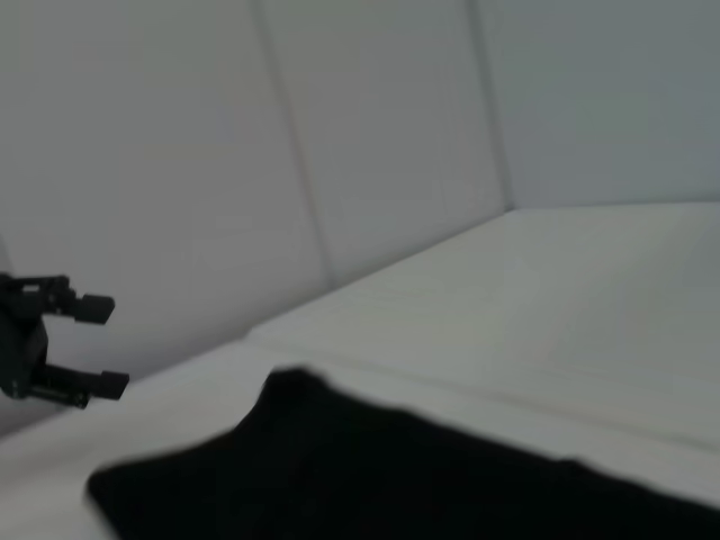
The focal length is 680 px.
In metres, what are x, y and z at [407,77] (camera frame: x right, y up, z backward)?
(0.061, 0.291, -1.019)

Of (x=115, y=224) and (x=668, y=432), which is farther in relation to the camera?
(x=115, y=224)

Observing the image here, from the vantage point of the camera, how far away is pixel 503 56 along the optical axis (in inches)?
42.28

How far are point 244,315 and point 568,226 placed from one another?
48.3cm

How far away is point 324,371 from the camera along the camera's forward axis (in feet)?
2.19

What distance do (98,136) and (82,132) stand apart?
0.055 feet

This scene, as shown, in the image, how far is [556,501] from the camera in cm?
39.0

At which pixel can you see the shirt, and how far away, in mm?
(394, 485), 440 mm

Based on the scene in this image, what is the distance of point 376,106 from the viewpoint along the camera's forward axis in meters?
0.99

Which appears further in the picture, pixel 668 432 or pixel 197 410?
pixel 197 410

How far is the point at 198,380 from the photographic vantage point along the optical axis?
725 millimetres

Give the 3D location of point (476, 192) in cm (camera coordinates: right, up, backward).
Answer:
(18.1, 13.0, -112.4)

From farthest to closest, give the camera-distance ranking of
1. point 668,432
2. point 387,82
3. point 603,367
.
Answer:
point 387,82
point 603,367
point 668,432

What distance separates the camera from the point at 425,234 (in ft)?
3.49

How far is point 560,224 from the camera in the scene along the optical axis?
1.02 meters

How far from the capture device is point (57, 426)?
0.69 meters

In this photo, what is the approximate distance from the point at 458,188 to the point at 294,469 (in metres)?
0.70

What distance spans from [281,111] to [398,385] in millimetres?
455
